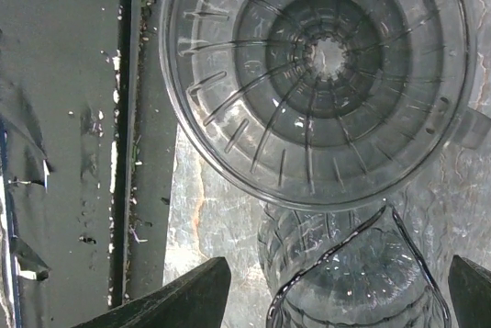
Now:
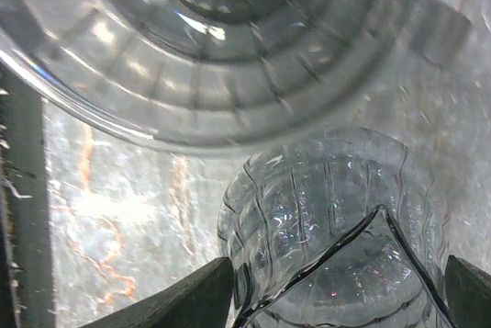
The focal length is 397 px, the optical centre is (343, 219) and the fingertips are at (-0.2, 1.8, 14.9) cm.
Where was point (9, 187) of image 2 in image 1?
[132, 234]
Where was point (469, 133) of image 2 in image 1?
out of view
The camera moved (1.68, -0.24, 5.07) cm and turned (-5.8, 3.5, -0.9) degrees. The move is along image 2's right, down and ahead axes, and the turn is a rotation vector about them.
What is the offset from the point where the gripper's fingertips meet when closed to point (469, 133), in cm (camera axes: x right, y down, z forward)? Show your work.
Match in image 1: out of view, so can't triangulate
Depth ~ 18.7 cm
Right of the camera = (x - centre x) * depth / focal length = (469 - 343) * 18.7 / 397 = 5.9 cm
Down from the camera = (y - centre y) * depth / focal length = (133 - 219) * 18.7 / 397 = -4.1 cm
From the fingertips = (right, down, depth) - fingertips = (5.9, -4.1, 18.7) - (-0.2, 1.8, 14.9) = (6.1, -5.9, 3.8) cm
Would closing now pinch that exact spot? no
